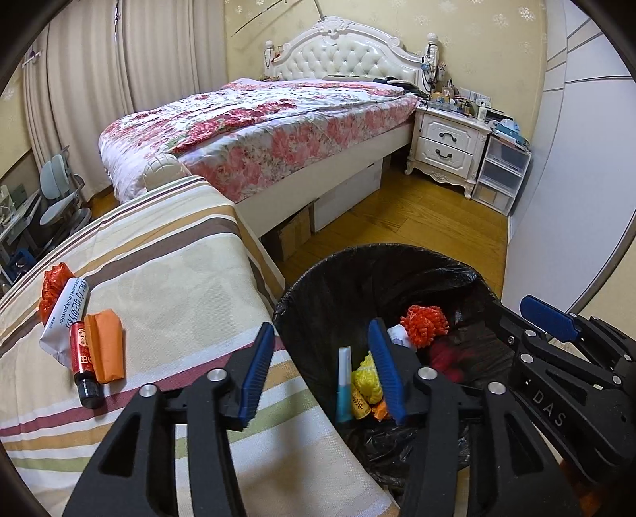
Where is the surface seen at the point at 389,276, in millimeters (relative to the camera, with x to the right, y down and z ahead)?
(91, 12, 320)

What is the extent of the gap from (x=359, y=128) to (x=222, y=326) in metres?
1.063

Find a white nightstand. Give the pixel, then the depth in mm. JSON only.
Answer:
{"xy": [449, 147], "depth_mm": 1314}

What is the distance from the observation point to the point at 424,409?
61 millimetres

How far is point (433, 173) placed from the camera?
4.958 ft

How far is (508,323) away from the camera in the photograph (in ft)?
0.354

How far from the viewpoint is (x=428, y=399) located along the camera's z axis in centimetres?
6.5

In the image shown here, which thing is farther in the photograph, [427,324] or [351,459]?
[427,324]

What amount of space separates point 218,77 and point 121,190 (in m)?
2.800

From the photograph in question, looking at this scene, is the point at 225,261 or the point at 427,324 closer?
the point at 225,261

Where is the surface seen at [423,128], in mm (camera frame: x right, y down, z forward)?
(688, -935, 1348)

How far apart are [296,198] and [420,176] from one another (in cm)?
122.1

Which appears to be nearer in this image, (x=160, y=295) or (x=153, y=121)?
(x=160, y=295)

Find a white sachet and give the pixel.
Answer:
(66, 314)

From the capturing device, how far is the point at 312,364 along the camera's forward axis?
10.27 inches

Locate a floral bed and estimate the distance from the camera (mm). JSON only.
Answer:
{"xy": [258, 127], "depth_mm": 591}

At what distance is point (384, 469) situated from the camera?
146 mm

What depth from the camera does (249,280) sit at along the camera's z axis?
18.4 centimetres

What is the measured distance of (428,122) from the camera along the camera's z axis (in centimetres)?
129.5

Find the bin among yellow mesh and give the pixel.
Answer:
(368,378)

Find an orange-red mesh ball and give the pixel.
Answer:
(424, 320)

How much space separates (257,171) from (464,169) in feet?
4.562

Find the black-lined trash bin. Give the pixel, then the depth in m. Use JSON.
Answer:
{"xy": [378, 251], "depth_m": 0.303}
